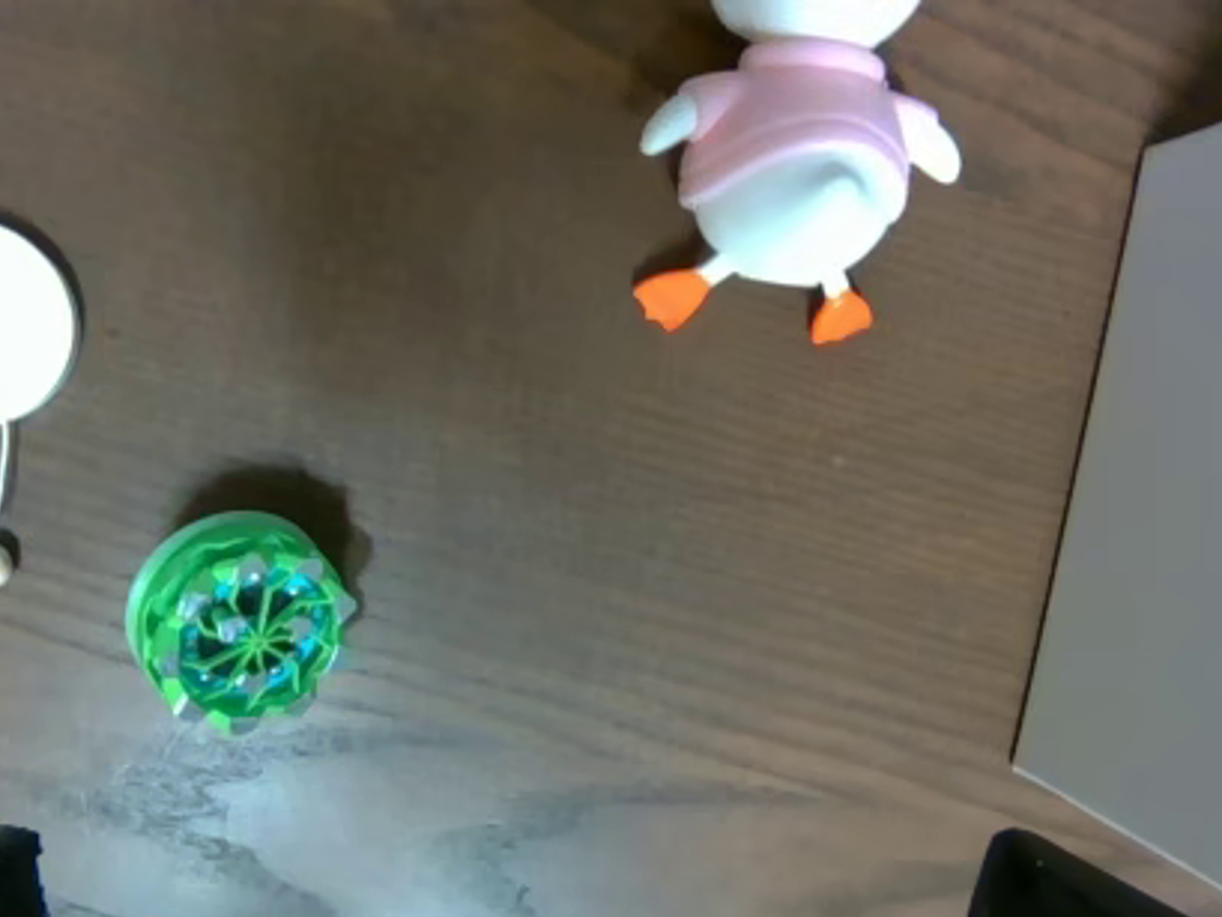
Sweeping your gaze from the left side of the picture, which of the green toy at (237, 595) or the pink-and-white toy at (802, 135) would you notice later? The pink-and-white toy
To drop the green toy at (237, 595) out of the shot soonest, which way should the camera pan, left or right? Right
